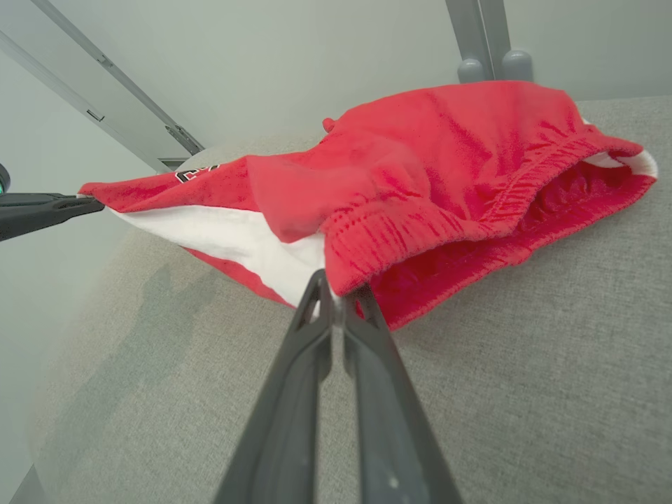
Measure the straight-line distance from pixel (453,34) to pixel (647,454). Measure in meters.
The segment joining pixel (453,34) and pixel (647,454) has a length of 0.541 m.
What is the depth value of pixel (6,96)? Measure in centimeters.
Looking through the camera, pixel (6,96) is about 74.7 cm away.
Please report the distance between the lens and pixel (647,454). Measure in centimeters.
Pixel (647,454) lies at roughly 13.8 cm from the camera.
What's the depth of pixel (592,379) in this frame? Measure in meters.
The depth of pixel (592,379) is 0.160 m.
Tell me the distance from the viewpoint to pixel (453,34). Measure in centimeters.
Along the camera's viewing axis, pixel (453,34) is 50.1 cm out.
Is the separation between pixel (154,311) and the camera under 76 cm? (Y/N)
Y.
